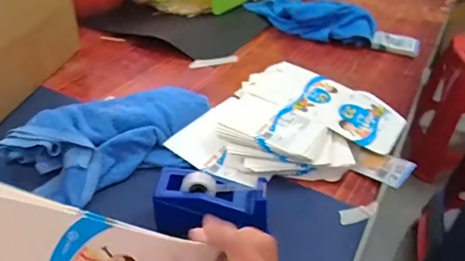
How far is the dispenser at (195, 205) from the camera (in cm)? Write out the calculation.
Edge pixels: (153, 202), (266, 202)
Physical size ≈ 15.1 cm
Apparent size = 266 − 153 = 113 px
Focal length ≈ 420 px
Depth = focal length × physical size / apparent size = 420 × 15.1 / 113 = 56.1 cm
